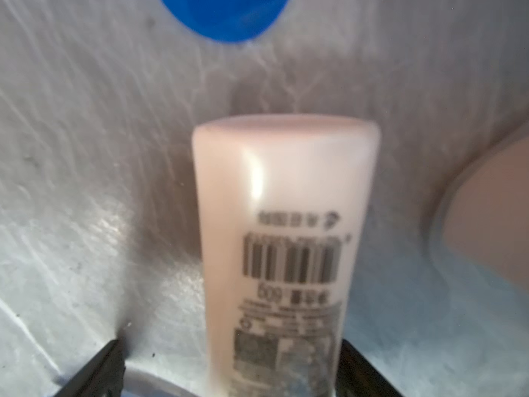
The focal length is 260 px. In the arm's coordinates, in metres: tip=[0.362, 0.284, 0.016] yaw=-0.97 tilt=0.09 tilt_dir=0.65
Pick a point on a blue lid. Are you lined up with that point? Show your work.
Blue lid: pixel (228, 13)
Going straight down, the gripper lands at: (228, 353)
Offset right in the picture ~ 0.000 m
Offset up in the picture ~ 0.098 m
Picture right, in the arm's axes = (cos(yaw), sin(yaw)) = (cos(-0.97), sin(-0.97)) = (0.565, -0.825)
Picture up, in the arm's axes = (-sin(yaw), cos(yaw)) = (0.825, 0.565)
Move = offset right * picture right + offset up * picture up = 0.000 * (0.565, -0.825) + 0.098 * (0.825, 0.565) = (0.081, 0.055) m
New position = tip + move = (0.362, 0.284) + (0.081, 0.055) = (0.443, 0.339) m
Length of the move = sqrt(0.081**2 + 0.055**2) = 0.098 m
Lined up (within 0.02 m)? 0.098 >= 0.02, so no
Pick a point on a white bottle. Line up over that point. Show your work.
White bottle: pixel (294, 224)
Going straight down, the gripper lands at: (228, 353)
Offset right in the picture ~ 0.012 m
Offset up in the picture ~ 0.062 m
Picture right, in the arm's axes = (cos(yaw), sin(yaw)) = (cos(-0.97), sin(-0.97)) = (0.565, -0.825)
Picture up, in the arm's axes = (-sin(yaw), cos(yaw)) = (0.825, 0.565)
Move = offset right * picture right + offset up * picture up = 0.012 * (0.565, -0.825) + 0.062 * (0.825, 0.565) = (0.058, 0.025) m
New position = tip + move = (0.362, 0.284) + (0.058, 0.025) = (0.420, 0.309) m
Length of the move = sqrt(0.058**2 + 0.025**2) = 0.063 m
Already lined up (within 0.02 m)? 0.063 >= 0.02, so no
